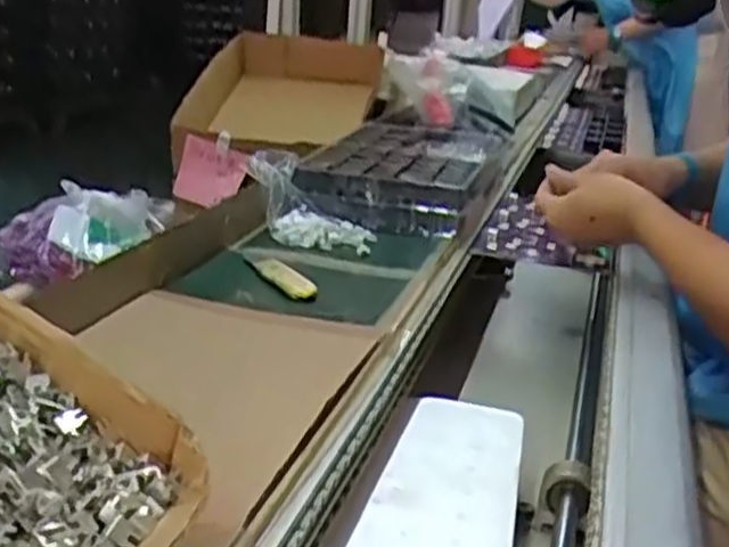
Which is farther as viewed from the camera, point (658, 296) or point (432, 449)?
point (658, 296)

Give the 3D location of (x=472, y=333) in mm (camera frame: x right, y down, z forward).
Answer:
(148, 82, 1184)

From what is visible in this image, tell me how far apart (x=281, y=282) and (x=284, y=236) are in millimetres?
144

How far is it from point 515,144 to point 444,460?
110.8 cm

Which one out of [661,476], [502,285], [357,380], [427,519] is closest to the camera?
[661,476]

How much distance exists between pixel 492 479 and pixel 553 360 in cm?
50.0

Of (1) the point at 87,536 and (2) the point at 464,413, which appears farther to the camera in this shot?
(2) the point at 464,413

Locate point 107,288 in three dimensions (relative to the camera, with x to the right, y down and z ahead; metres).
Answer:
(-0.207, 0.013, 0.706)

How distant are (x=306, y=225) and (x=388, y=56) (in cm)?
106.3

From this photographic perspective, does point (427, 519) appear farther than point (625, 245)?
No

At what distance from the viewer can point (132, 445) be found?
385 millimetres

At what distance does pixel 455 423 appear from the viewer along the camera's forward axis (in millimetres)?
635

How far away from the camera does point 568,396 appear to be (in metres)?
1.037

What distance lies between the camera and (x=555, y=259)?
89.2 centimetres

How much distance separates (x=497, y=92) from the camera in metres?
1.881

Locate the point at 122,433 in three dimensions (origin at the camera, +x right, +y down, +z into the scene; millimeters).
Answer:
(-107, 71, 386)

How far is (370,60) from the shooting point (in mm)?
1655

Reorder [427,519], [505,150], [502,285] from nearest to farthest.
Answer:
[427,519], [502,285], [505,150]

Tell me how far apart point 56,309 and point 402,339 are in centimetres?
29.2

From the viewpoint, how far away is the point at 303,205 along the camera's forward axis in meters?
0.899

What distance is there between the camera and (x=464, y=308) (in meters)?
1.146

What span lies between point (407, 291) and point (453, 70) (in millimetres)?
1193

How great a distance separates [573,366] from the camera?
102.7 cm
